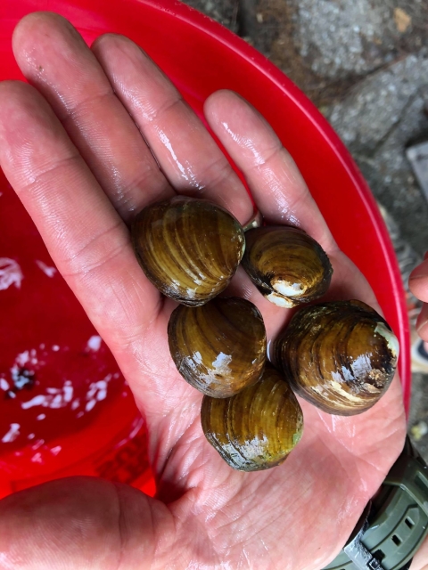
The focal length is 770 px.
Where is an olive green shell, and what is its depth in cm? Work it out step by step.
Position in the image: (338, 356)
Opposite edges: (275, 340), (394, 370)
Apparent size = sqrt((394 - 275)^2 + (370 - 340)^2) = 123 px
True size: about 4.1 cm
Distance = focal length * true size / apparent size = 770 * 4.1 / 123 = 25.7 cm
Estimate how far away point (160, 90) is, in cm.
27.7
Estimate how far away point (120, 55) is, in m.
0.273
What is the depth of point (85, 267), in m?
0.262
